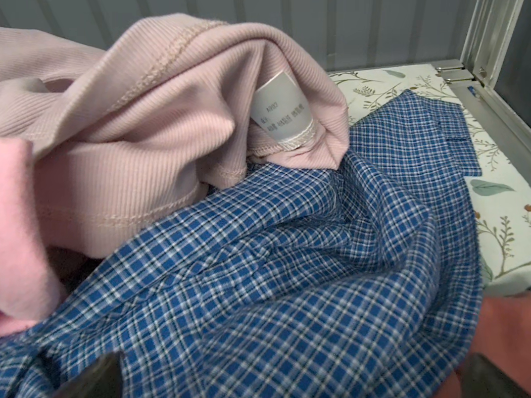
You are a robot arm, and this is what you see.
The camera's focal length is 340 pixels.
grip width for the white care label at x=280, y=110: 3 cm.
3D distance between the pale pink ribbed garment at x=118, y=134 and the blue-and-white checked shirt at x=271, y=275: 9 cm.
larger camera distance the pale pink ribbed garment at x=118, y=134 or the white care label at x=280, y=110: The white care label.
